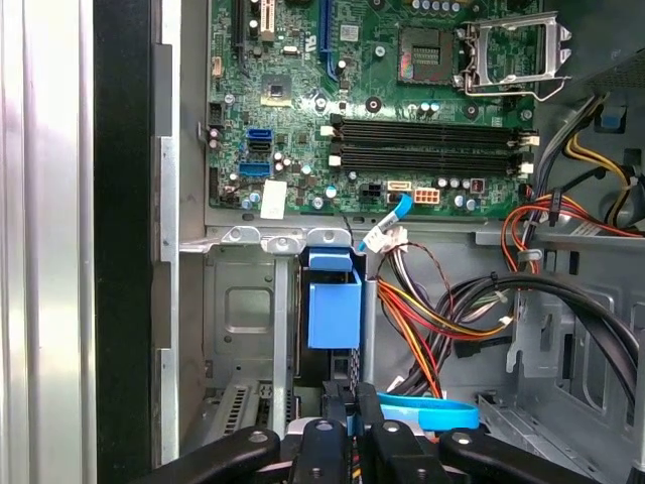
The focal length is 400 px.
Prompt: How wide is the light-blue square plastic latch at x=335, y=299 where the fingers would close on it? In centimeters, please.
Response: 2.1 centimeters

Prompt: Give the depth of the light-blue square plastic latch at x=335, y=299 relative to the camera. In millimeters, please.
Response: 158 millimeters

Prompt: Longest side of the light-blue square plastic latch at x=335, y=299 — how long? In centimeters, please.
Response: 3.9 centimeters

